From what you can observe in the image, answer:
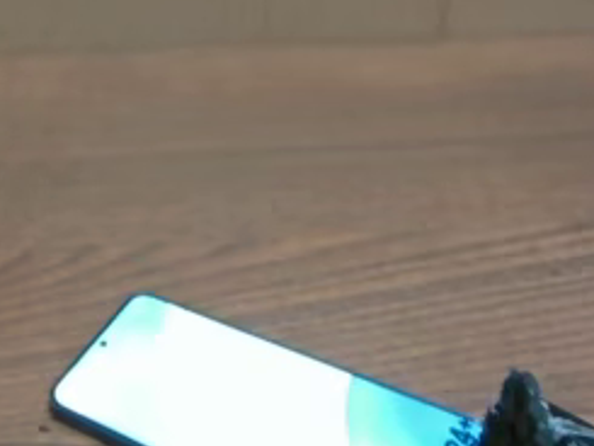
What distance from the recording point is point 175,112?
1.717 ft

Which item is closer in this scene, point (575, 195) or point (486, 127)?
point (575, 195)

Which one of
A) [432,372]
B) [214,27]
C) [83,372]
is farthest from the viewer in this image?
[214,27]

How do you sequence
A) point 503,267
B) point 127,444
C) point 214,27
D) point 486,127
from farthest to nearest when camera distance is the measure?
point 214,27
point 486,127
point 503,267
point 127,444

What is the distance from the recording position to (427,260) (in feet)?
1.377

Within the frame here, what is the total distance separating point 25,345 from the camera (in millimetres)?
333

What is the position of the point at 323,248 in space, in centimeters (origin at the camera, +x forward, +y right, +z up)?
(41.9, 1.1, -1.2)

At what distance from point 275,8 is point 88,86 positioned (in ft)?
0.557

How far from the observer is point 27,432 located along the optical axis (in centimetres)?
29.8

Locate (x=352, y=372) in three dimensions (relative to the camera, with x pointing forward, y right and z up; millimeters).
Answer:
(350, 21, -62)

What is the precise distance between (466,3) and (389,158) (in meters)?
0.231

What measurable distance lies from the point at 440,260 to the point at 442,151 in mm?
114

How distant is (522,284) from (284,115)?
0.194m

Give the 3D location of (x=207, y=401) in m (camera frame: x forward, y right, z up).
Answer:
(0.313, -0.036, -0.069)

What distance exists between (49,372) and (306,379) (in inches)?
4.17

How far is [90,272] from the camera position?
0.379 metres

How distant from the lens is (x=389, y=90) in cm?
58.1

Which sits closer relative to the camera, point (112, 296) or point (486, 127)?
point (112, 296)

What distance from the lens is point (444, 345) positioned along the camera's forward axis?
37.1cm

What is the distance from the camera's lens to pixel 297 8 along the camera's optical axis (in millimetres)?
631

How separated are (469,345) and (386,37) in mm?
356

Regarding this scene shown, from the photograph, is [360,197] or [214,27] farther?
[214,27]

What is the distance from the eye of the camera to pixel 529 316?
39.4cm
